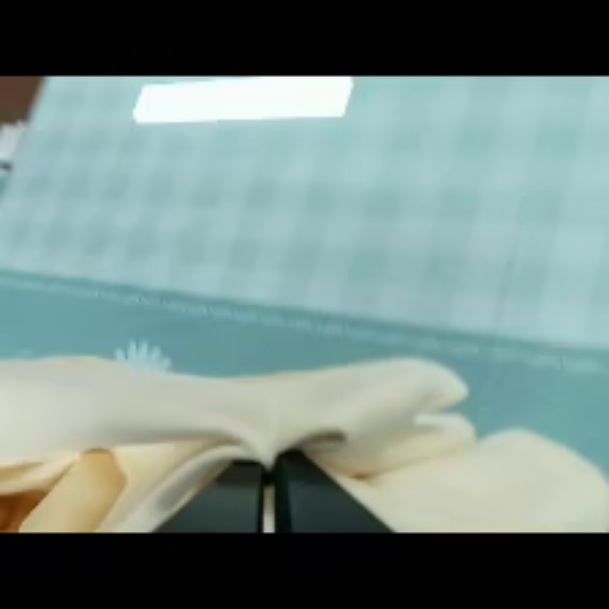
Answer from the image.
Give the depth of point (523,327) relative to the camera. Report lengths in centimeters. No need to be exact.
Roughly 57 centimeters from the viewpoint.

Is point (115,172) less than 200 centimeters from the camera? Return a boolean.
True

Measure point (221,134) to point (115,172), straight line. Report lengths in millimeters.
Estimated: 168 millimeters.

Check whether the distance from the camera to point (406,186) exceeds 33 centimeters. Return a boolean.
True

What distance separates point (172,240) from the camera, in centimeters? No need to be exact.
About 78 centimeters.

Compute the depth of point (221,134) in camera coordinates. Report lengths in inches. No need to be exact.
Roughly 31 inches from the viewpoint.

